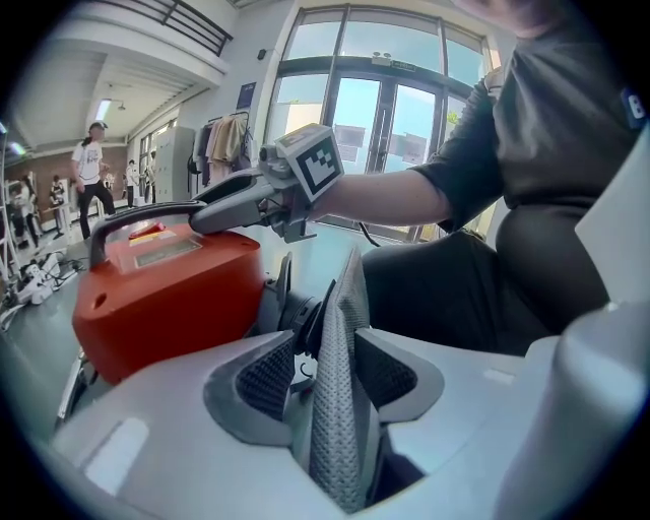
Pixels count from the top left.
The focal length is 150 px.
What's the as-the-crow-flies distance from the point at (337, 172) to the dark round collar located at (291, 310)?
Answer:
The distance is about 180 millimetres.
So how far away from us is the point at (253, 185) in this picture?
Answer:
170 millimetres.
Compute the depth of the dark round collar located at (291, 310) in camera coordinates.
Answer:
About 140 millimetres.
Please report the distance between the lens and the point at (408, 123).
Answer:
Somewhere near 1522 millimetres.
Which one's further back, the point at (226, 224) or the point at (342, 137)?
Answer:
The point at (342, 137) sits farther back.
